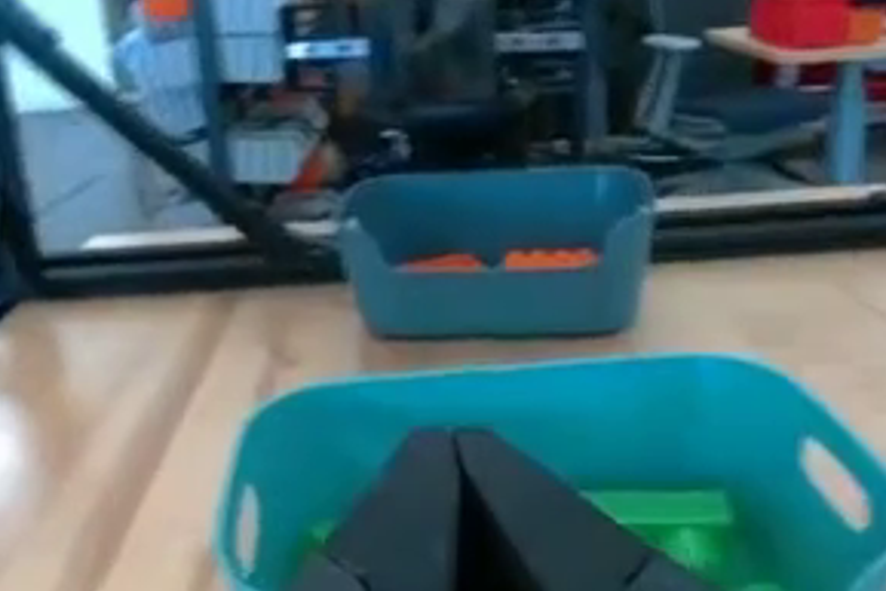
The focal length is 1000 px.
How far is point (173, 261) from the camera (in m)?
0.794
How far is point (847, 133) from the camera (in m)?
2.809
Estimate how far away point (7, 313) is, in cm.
76.6
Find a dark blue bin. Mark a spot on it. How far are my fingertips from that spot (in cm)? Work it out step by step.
Where the fingertips would meet: pixel (449, 466), depth ≈ 10.9 cm
Dark blue bin: pixel (424, 215), depth ≈ 71.9 cm
Ahead = object depth − fingertip depth = 71.9 − 10.9 = 61.0 cm
Right of the fingertips ≈ 4.1 cm
Down from the fingertips ≈ -7.7 cm
Total distance = √(ahead² + right² + down²) = √(61.0² + 4.1² + (-7.7)²) = 61.6 cm
